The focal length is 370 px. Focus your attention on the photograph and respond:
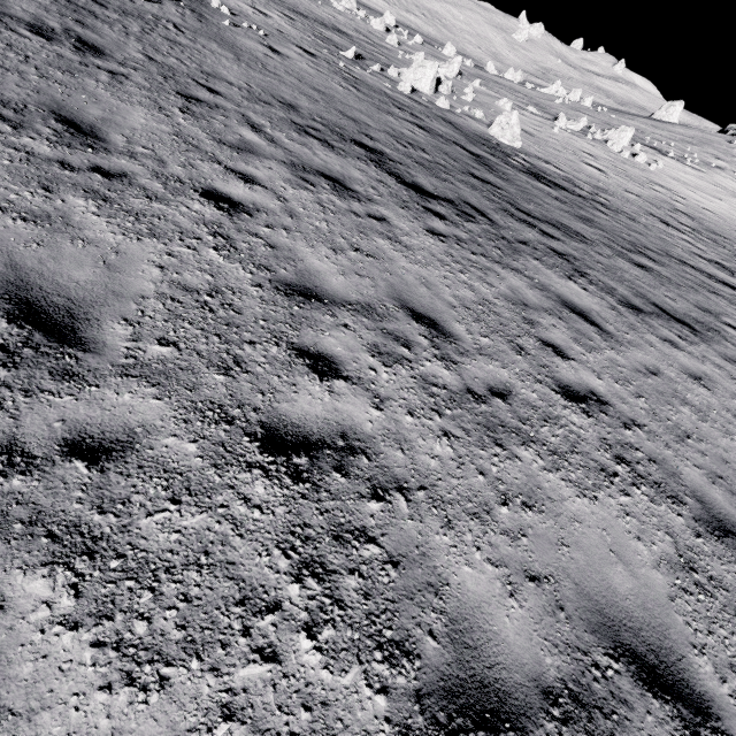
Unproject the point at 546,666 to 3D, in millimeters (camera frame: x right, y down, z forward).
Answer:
(1296, 2164, 2668)

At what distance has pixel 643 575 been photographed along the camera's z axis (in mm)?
3531

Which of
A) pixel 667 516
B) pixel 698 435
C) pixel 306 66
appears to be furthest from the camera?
pixel 306 66

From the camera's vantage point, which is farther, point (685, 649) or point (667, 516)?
point (667, 516)

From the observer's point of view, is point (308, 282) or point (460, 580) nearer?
point (460, 580)

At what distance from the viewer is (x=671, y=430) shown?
553 centimetres

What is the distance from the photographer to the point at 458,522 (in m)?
3.20

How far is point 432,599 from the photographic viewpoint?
106 inches

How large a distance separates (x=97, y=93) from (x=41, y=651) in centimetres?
805

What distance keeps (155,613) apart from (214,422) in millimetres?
1322

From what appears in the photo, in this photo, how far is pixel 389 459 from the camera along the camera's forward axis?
338 cm

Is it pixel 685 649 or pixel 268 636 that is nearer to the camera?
pixel 268 636

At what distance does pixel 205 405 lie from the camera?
3092 mm

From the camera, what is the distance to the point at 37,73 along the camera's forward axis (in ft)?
19.6

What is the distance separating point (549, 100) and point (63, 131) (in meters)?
42.6

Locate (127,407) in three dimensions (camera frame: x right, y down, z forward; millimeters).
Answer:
(-1863, 307, 2846)

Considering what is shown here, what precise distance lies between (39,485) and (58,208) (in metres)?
3.31

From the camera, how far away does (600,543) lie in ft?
11.8

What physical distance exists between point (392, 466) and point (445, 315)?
282 cm

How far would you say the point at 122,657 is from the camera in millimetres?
1948

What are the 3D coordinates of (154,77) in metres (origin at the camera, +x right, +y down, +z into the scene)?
(-4.43, -6.03, 7.64)

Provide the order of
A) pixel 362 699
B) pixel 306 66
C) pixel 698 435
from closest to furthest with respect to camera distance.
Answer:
1. pixel 362 699
2. pixel 698 435
3. pixel 306 66

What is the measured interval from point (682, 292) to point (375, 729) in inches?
544
